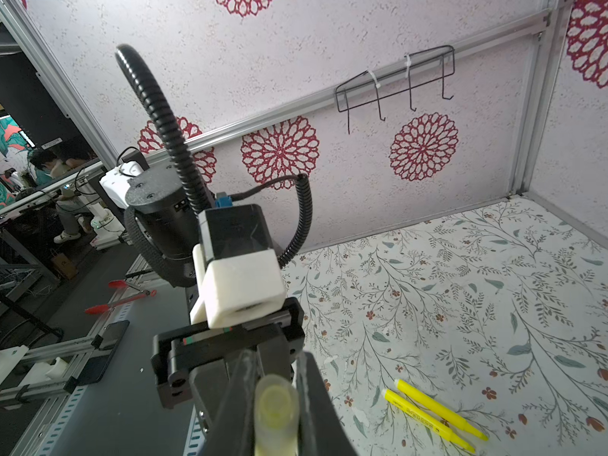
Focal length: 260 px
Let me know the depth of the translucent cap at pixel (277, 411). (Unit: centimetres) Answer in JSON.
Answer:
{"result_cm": 6.6}
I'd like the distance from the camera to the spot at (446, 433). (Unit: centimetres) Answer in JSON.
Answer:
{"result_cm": 39.1}
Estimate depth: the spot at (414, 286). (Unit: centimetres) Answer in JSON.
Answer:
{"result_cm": 59.5}
